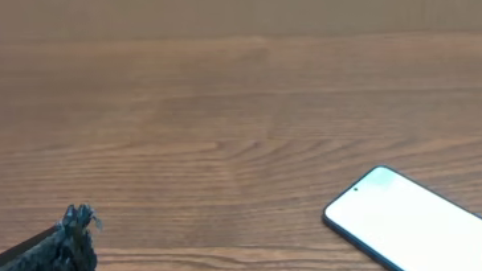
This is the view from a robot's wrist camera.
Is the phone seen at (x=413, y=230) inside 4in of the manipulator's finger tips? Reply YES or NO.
NO
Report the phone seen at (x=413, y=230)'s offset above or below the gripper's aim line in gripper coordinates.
down: 5.7in
